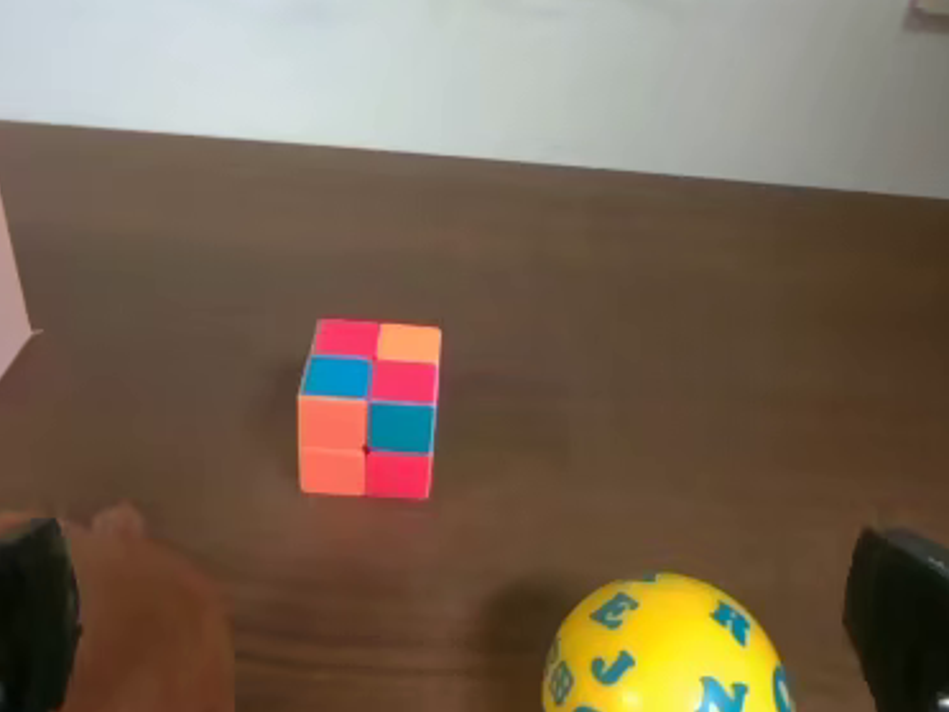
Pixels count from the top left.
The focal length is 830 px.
- In a top-to-bottom list of what's in the photo, would the yellow letter ball be placed ahead of the colour cube at column 368, row 394?
[A] yes
[B] no
- [B] no
- With pixel x growing to the right, is the yellow letter ball's x-coordinate larger or smaller than the gripper's in the camera image?
[A] larger
[B] smaller
- [A] larger
- Cropping away the upper part of the picture bit by bit, which of the yellow letter ball or the colour cube at column 368, row 394 is the last to remain?
[A] the yellow letter ball
[B] the colour cube
- [A] the yellow letter ball
- If a person has spotted the colour cube at column 368, row 394, is looking rightward in the picture the right advice for finding the yellow letter ball?
[A] no
[B] yes
- [B] yes
- If a point cloud filter discards everything nearer than a cutoff distance, which of the colour cube at column 368, row 394 or the yellow letter ball could survive while the other is cut?
[A] the colour cube
[B] the yellow letter ball
- [A] the colour cube
- For an observer way out past the colour cube at column 368, row 394 and the yellow letter ball, facing the camera, which would be the foreground object, the colour cube at column 368, row 394 or the yellow letter ball?
[A] the yellow letter ball
[B] the colour cube
- [B] the colour cube
